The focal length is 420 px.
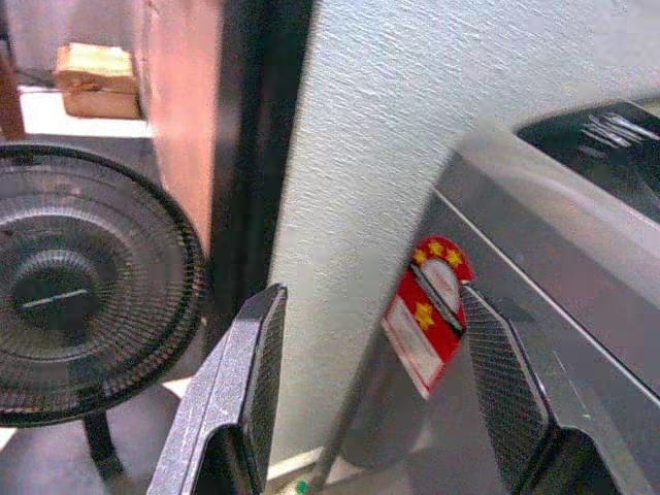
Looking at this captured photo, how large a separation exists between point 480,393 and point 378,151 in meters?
0.340

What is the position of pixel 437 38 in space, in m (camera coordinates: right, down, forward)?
(0.094, -0.181, 0.369)

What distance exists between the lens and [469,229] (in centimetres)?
24.9

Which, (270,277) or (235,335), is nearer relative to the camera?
(235,335)

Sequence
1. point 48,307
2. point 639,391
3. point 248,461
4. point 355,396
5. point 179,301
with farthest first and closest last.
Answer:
point 179,301 → point 48,307 → point 355,396 → point 639,391 → point 248,461

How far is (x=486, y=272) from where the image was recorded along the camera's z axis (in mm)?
238

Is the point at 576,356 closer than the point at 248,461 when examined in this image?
No

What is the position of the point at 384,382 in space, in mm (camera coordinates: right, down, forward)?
(45, 118, 354)

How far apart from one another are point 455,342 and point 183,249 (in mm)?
392

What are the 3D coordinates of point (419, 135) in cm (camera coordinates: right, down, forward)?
(9.0, -10.9, 42.6)

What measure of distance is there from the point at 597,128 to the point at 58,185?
0.505 m

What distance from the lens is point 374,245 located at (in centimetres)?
49.6

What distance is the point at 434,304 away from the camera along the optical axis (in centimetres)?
27.9

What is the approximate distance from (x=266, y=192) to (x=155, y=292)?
9.94 inches

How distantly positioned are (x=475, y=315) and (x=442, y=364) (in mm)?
187

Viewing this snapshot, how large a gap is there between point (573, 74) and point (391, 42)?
0.870 ft

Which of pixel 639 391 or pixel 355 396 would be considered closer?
pixel 639 391

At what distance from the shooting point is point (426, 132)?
0.428 meters

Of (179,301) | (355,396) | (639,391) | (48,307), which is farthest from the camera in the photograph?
(179,301)

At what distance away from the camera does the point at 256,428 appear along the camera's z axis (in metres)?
0.074

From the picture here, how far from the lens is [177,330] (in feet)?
1.875

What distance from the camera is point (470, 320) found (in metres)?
0.106

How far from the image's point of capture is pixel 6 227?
44.5 cm
